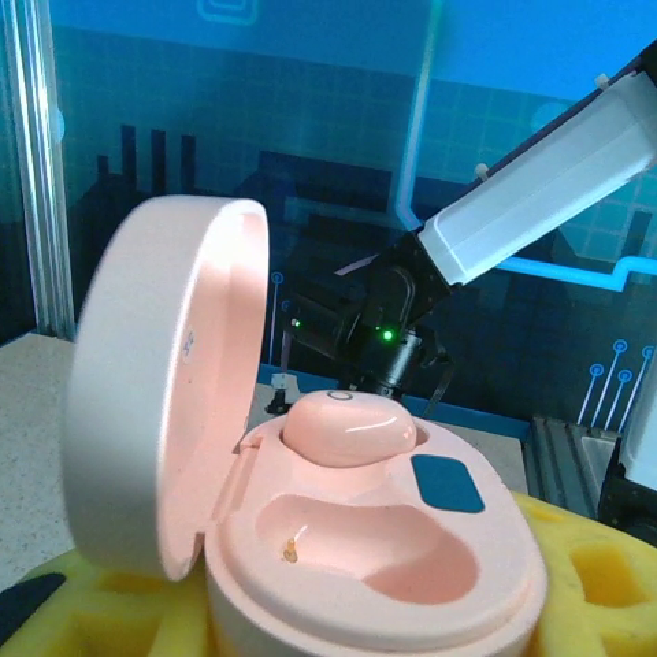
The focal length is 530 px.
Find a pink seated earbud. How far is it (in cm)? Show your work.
Location: (338, 427)
Edge pixels: (284, 429), (416, 429)
Size in the image = 416 - 284 = 132 px
Actual size ≈ 2.0 cm
Depth = focal length · actual size / size in the image = 530 · 2.0 / 132 = 8.0 cm
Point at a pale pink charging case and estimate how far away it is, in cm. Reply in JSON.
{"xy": [331, 560], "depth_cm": 6.2}
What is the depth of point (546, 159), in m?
0.349
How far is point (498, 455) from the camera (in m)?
0.646
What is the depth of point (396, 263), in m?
0.414
